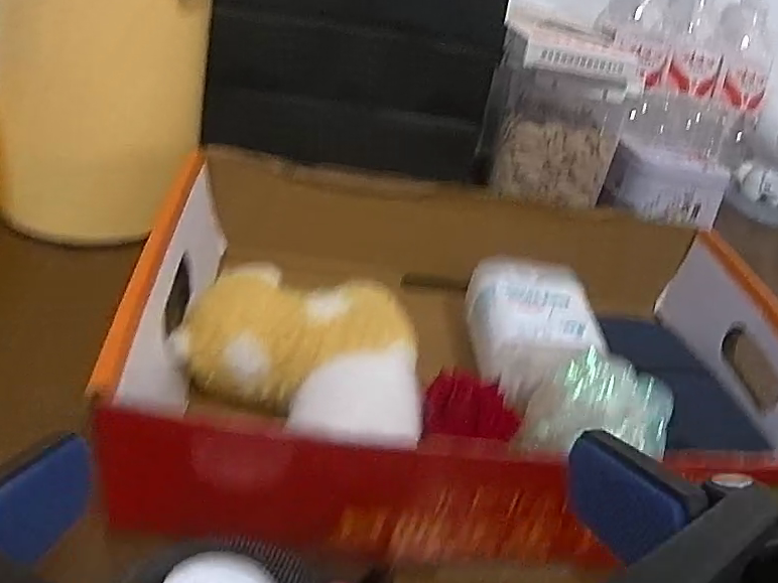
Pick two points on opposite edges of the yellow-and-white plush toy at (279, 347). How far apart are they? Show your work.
Physical size ≈ 10.6 cm
Opposite edges: (175, 331), (415, 370)
Apparent size = √((415 − 175)² + (370 − 331)²) = 243 px
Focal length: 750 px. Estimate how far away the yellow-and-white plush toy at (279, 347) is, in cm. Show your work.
Depth = focal length × physical size ÷ apparent size = 750 × 10.6 ÷ 243 = 32.7 cm
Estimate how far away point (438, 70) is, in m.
0.570
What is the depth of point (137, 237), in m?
0.467
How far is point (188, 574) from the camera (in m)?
0.234
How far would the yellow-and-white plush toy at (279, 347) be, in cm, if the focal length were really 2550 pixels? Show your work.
Depth = focal length × physical size ÷ apparent size = 2550 × 10.6 ÷ 243 = 111.2 cm
